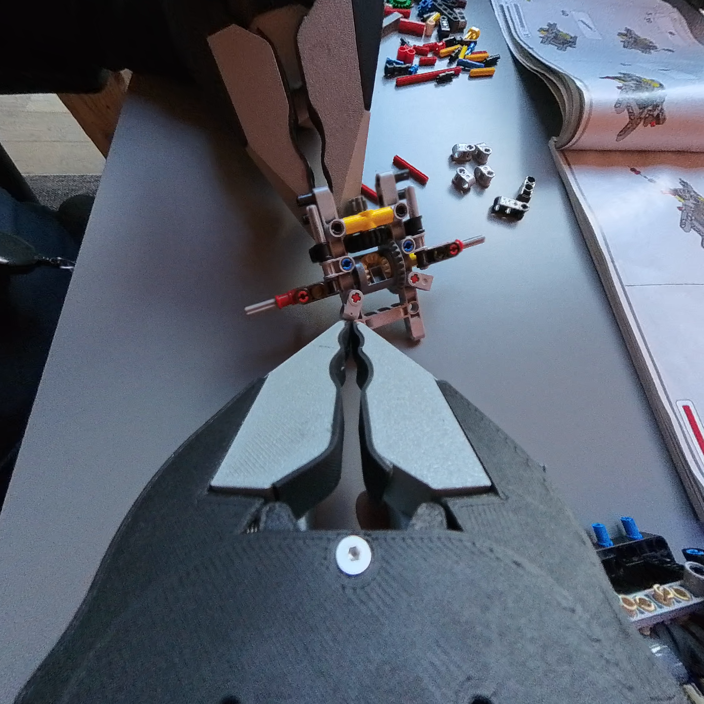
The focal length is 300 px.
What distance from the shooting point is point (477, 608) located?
4.4cm

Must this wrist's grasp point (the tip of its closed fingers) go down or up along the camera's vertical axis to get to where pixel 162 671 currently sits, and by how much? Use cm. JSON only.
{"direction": "down", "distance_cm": 5.5}

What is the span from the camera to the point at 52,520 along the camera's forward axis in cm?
13.1

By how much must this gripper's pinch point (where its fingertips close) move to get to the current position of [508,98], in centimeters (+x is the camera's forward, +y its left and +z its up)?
(10.4, -13.6, 20.7)

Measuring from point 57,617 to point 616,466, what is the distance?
264 millimetres

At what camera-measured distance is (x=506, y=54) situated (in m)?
0.280

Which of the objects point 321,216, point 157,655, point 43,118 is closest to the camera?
point 157,655

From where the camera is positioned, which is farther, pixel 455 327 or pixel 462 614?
pixel 455 327

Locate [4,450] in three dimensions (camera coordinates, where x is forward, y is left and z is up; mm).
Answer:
(192, 225, -64)

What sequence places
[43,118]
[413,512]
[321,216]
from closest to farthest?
[413,512] < [321,216] < [43,118]

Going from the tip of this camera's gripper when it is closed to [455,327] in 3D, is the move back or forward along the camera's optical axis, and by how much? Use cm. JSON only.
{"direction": "forward", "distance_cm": 2.5}

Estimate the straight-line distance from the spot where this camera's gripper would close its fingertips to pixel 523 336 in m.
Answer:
0.107

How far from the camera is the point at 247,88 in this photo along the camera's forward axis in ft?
0.427

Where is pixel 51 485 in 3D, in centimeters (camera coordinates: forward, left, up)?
(13.5, 13.8, -6.1)

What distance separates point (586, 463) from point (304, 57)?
0.235 metres

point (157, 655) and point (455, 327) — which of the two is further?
point (455, 327)

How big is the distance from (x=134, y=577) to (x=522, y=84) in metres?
0.400

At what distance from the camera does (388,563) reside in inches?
1.92

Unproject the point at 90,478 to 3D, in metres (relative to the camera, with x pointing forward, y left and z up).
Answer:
(0.138, 0.122, -0.059)

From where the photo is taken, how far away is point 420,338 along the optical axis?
17.0 cm

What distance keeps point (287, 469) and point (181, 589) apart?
0.027 meters

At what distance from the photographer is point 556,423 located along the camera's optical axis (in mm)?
161

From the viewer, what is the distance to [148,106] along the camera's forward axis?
0.738ft

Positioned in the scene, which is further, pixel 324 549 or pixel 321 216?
pixel 321 216

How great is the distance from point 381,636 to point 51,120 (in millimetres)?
1886

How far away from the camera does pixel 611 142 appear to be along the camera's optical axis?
220 mm
